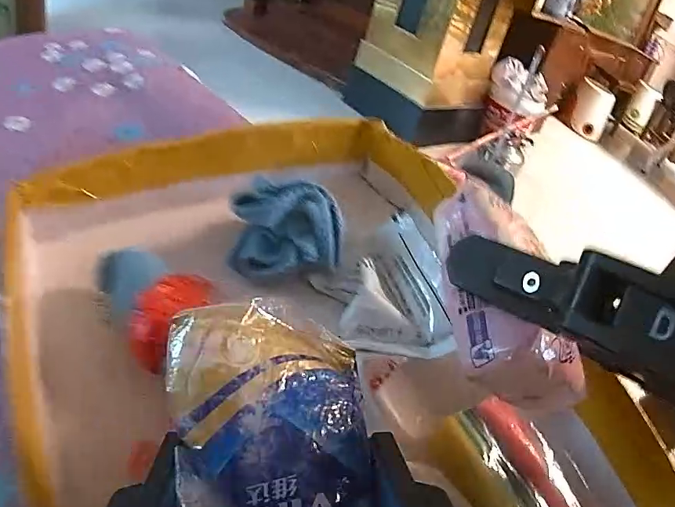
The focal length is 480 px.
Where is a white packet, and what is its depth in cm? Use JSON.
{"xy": [391, 293], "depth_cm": 22.7}
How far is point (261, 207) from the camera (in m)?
0.229
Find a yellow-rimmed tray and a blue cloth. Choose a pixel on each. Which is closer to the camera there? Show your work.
Yellow-rimmed tray: pixel (203, 151), depth ≈ 26.2 cm
Blue cloth: pixel (289, 238), depth ≈ 23.1 cm
Depths: 23.1 < 26.2
Closer: blue cloth
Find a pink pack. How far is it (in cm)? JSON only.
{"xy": [509, 355], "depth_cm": 12.9}
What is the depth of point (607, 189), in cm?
225.5
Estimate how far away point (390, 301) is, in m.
0.224
